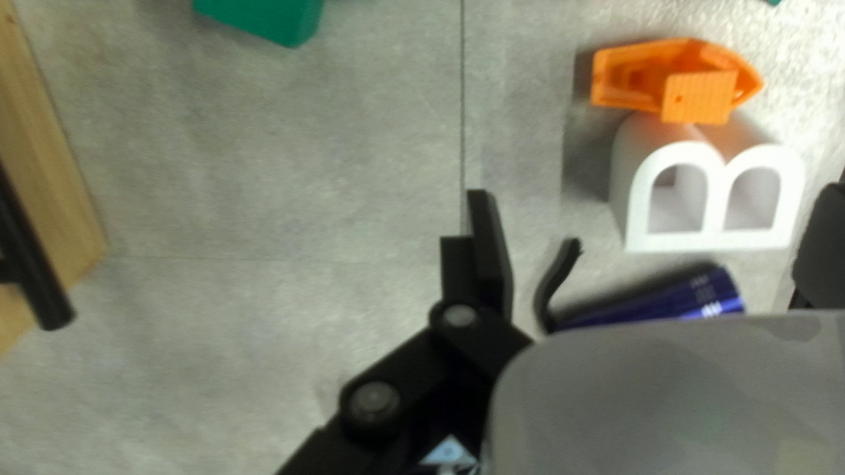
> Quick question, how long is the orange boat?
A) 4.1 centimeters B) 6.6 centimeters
B
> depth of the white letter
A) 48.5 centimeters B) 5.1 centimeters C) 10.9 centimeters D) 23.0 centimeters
D
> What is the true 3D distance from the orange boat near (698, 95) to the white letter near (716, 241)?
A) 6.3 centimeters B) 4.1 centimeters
A
